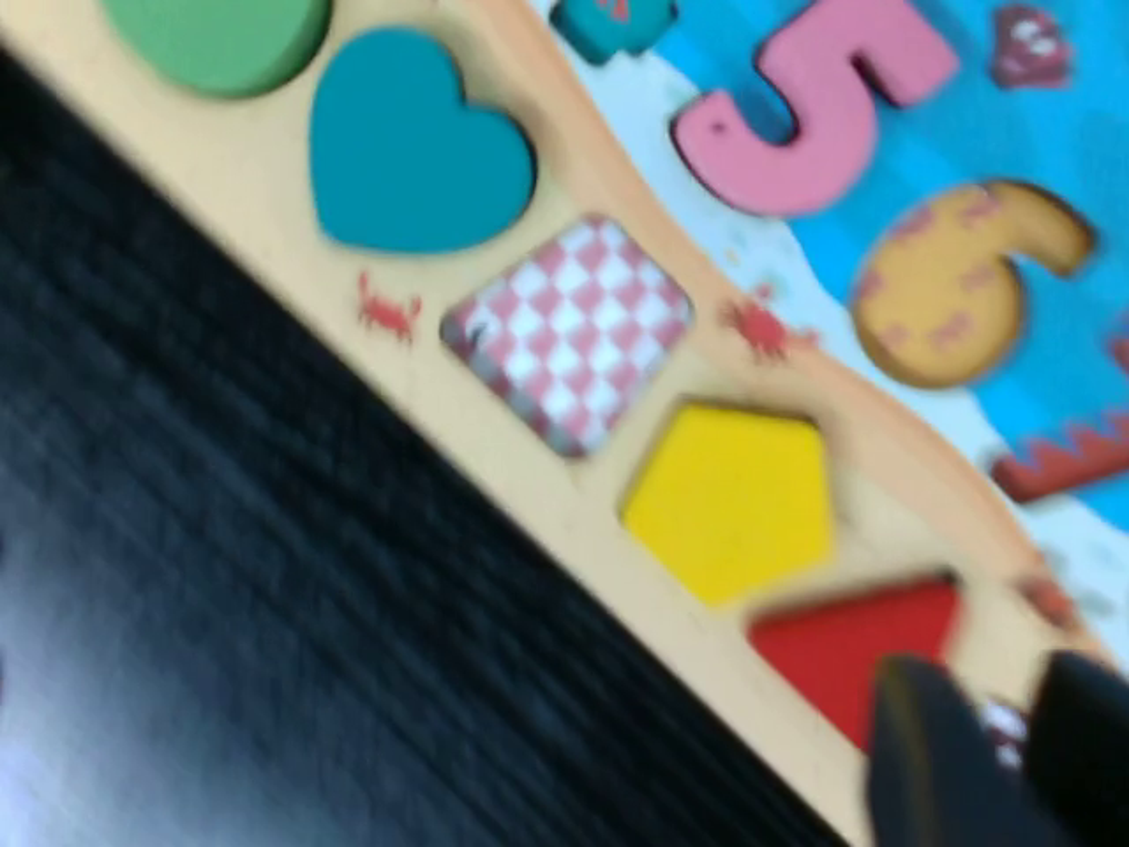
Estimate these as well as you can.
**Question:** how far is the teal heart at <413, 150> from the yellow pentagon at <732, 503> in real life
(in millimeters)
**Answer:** 81 millimeters

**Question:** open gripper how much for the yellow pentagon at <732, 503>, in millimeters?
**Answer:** 36 millimeters

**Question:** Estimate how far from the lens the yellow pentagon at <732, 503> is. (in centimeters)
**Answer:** 18.7 centimeters

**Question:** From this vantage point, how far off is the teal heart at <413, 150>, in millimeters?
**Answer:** 175 millimeters

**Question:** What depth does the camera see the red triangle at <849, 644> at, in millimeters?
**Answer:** 192 millimeters

